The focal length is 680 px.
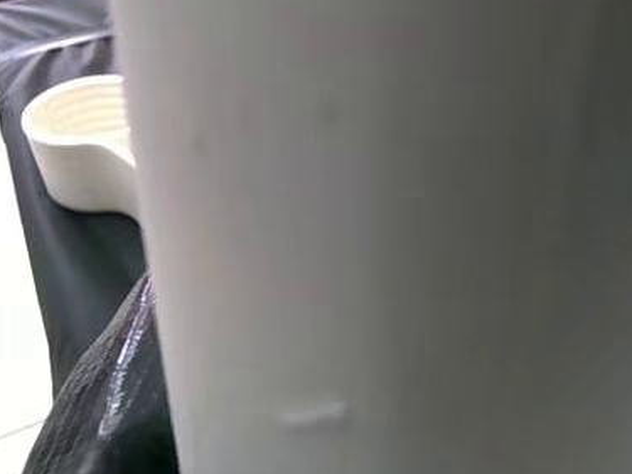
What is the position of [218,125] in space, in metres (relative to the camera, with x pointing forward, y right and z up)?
(0.050, -0.007, 0.008)

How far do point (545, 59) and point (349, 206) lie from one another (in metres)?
0.017

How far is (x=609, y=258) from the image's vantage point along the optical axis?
49 millimetres

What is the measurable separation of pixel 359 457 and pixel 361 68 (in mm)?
34

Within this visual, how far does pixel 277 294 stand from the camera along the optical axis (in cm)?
5.5

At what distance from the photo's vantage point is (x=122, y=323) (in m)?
0.076

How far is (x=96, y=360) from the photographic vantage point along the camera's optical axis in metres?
0.072

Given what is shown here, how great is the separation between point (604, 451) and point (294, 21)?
4.3 cm

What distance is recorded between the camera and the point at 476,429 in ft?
0.188

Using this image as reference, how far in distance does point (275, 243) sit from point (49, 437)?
0.032m

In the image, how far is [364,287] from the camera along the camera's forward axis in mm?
52

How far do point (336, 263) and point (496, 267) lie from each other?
0.012 m

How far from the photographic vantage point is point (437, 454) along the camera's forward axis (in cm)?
5.9

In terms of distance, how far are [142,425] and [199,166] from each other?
27mm

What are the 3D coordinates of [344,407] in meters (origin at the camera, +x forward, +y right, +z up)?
(0.058, 0.002, -0.014)

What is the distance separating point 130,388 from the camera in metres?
0.067

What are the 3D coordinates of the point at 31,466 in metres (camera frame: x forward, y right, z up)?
(0.065, -0.026, -0.021)

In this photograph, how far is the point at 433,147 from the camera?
4.6 centimetres
